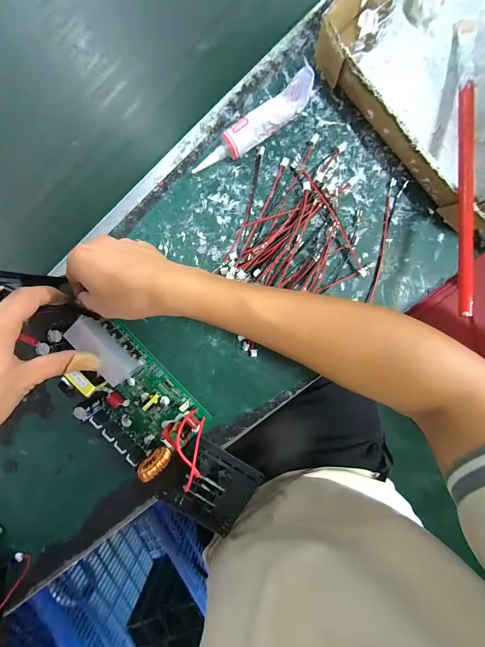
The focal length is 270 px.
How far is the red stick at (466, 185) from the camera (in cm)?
22.8
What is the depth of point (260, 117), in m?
0.243
